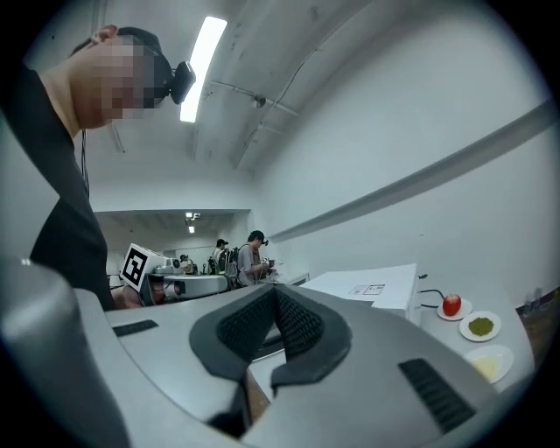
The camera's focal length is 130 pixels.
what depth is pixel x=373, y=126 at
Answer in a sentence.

I'd say 3.1 ft.

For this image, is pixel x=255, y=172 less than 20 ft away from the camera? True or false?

True.

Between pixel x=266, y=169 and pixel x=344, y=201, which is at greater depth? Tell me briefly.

Looks like pixel x=266, y=169.

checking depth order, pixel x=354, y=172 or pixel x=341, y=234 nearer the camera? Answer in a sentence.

It's pixel x=354, y=172.

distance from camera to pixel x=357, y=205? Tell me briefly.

Somewhere near 4.3 ft.

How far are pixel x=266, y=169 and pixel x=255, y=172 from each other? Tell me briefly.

~1.5 ft

